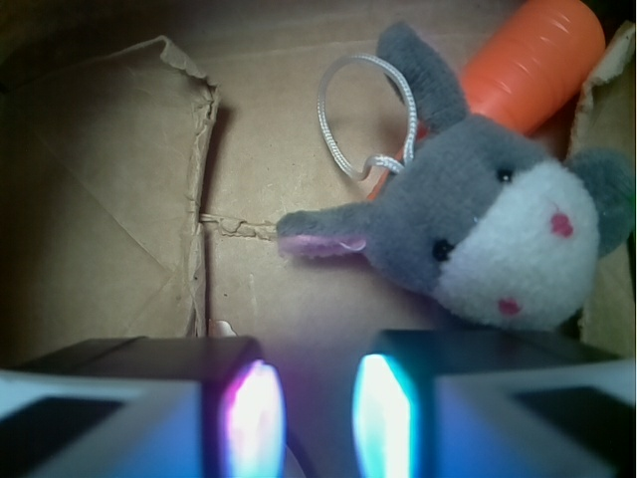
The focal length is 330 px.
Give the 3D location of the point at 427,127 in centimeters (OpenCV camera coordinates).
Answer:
(2.6, -2.4, 6.7)

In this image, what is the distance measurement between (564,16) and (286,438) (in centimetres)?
13.8

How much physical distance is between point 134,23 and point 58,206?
0.223ft

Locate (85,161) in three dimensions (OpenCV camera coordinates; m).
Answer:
(-0.073, -0.027, 0.106)

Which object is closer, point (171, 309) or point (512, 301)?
point (512, 301)

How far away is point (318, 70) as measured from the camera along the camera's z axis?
10.3cm

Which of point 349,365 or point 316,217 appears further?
point 349,365

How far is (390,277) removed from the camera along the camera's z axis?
0.226 feet

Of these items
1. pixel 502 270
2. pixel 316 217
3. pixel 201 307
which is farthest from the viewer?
pixel 201 307

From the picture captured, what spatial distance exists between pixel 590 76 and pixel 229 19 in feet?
0.353

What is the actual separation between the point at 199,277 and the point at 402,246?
0.194ft

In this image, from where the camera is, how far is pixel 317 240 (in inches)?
2.90

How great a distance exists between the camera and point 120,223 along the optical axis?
103mm

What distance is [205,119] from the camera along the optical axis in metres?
0.100

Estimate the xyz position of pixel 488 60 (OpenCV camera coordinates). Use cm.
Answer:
(4.8, -4.8, 8.1)

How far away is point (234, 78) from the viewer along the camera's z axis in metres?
0.104

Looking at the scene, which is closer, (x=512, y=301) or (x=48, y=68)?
(x=512, y=301)

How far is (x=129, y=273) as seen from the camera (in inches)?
4.00

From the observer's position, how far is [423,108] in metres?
0.067

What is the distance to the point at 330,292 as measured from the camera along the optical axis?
0.096 metres

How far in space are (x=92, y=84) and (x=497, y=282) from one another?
0.434 ft

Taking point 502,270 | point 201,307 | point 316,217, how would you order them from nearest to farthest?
point 502,270
point 316,217
point 201,307

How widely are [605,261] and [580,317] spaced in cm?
2.2
